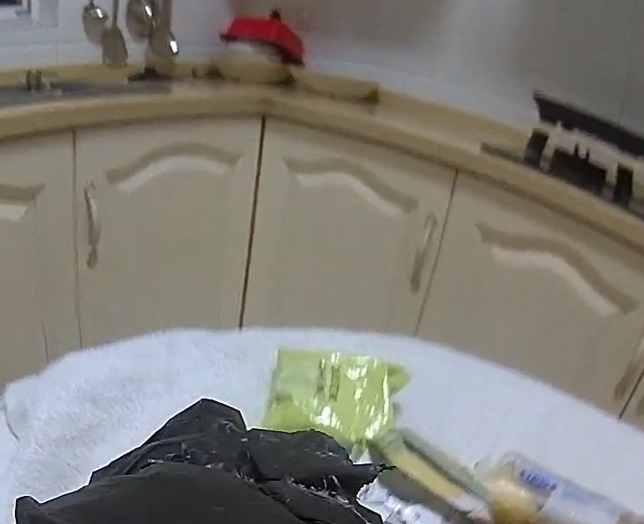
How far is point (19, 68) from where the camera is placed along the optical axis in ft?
3.601

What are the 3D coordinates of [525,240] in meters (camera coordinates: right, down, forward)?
(0.288, -0.042, 0.777)

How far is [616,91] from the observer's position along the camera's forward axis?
109.2 cm

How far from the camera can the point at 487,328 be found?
83.6cm

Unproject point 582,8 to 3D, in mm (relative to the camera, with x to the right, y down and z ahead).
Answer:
(595, -591, 1078)

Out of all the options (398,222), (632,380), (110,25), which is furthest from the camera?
(110,25)

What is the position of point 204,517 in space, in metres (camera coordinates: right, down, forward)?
(-0.018, 0.040, 0.082)

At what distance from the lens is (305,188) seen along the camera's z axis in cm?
95.1

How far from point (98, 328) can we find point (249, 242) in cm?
32.5

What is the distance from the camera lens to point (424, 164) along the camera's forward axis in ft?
2.733

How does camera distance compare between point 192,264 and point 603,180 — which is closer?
point 603,180

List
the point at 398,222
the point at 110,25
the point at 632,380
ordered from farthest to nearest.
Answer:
the point at 110,25 → the point at 398,222 → the point at 632,380

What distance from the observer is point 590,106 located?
1.134 metres

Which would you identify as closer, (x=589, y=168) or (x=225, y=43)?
(x=589, y=168)

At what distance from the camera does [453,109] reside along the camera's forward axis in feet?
4.256

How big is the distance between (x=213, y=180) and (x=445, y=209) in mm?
389

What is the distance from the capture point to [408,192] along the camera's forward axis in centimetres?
85.7

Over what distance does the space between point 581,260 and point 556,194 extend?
93mm

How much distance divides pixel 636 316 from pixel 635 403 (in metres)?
0.126

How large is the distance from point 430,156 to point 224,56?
0.811m

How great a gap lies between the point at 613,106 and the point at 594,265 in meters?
0.586

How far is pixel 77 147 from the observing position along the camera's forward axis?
71.3 centimetres

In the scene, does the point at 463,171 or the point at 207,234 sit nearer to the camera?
the point at 463,171
